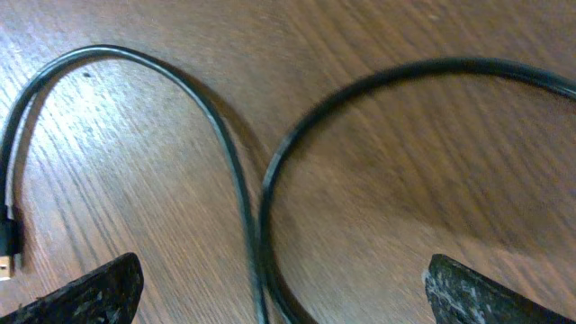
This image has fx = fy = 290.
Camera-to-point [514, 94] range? 11.6 cm
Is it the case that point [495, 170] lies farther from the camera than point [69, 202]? No
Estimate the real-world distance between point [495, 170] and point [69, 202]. 21.1 cm
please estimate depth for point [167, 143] 15.0 cm
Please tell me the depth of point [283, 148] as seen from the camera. 13.4 cm
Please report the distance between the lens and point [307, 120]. 13.2 cm
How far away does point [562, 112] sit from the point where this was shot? 11.2 cm
